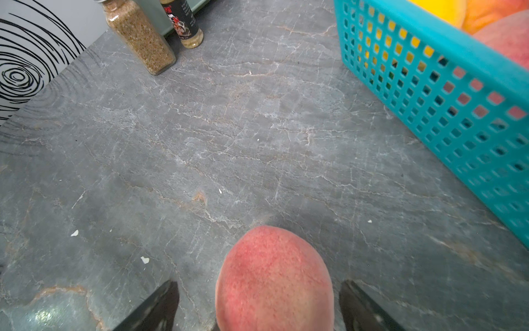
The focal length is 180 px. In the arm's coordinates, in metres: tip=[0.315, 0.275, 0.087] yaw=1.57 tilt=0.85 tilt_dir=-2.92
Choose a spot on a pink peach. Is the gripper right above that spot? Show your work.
Pink peach: at (274, 277)
Where the gripper would land: (265, 266)
Gap right in the picture ≈ 0.005 m
Gap up in the picture ≈ -0.005 m
Picture right, in the arm's axes = (cos(yaw), sin(yaw)) = (cos(1.57), sin(1.57)) = (0.001, 1.000)
Picture up, in the arm's axes = (-sin(yaw), cos(yaw)) = (-1.000, 0.001)
Move = gap right * picture right + gap up * picture up = 0.005 * (0.001, 1.000) + (-0.005) * (-1.000, 0.001) = (0.005, 0.005) m
Goal = tip + move = (0.315, 0.275) + (0.005, 0.005) = (0.320, 0.280) m
Length of the move = sqrt(0.005^2 + 0.005^2) = 0.007 m
Lined up (within 0.02 m)? 0.007 < 0.02, so yes
